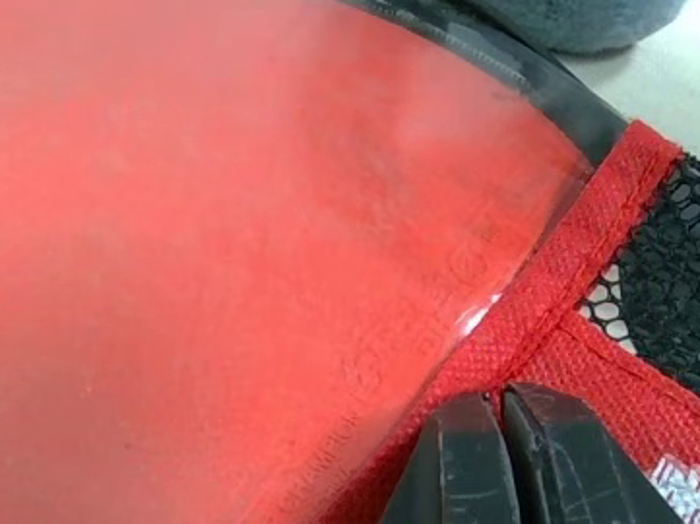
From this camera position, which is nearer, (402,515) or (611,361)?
(402,515)

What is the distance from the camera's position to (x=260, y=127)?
0.14 metres

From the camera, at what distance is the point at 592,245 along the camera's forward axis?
128 mm

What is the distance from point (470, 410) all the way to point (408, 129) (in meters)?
0.07

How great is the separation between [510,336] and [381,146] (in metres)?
0.04

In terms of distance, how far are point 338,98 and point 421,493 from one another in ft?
0.30

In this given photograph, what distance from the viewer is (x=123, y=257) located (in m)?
0.12

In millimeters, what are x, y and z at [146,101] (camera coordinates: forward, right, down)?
(139, -35, -27)

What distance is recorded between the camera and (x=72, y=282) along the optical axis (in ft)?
0.38

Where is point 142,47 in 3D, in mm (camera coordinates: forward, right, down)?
(148, -38, -39)

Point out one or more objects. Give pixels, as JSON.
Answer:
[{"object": "white logo", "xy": [699, 509]}]

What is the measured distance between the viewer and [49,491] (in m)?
0.09

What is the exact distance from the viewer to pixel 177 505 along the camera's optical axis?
93mm

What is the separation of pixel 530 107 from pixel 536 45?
0.02 metres

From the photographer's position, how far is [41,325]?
11.0 cm

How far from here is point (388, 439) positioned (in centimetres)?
10.5

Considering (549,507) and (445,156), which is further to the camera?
(445,156)

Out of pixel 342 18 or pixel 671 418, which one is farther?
pixel 342 18
